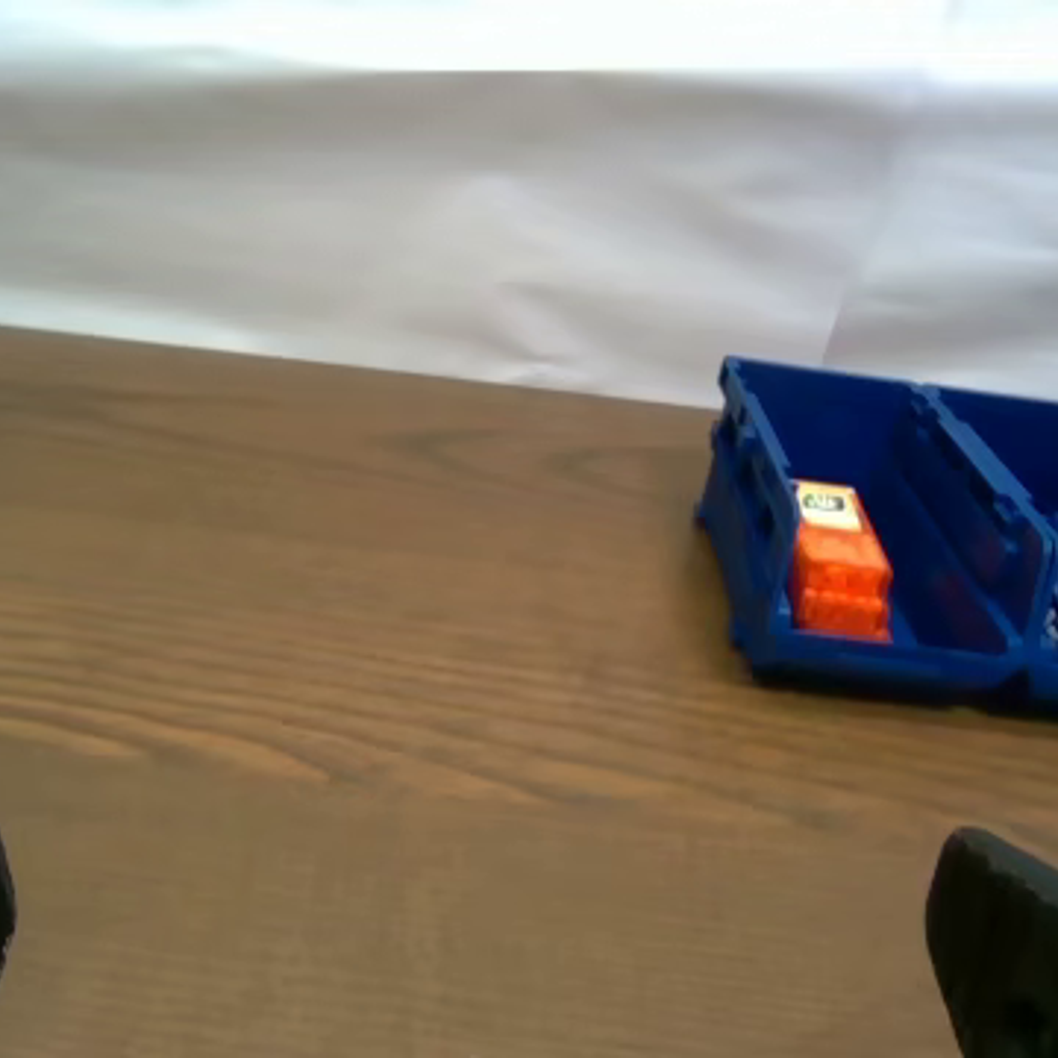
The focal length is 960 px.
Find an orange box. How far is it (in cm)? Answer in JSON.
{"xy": [839, 562], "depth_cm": 39.4}
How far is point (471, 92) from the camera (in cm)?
53.1
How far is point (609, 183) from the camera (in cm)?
55.3
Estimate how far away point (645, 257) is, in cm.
57.5
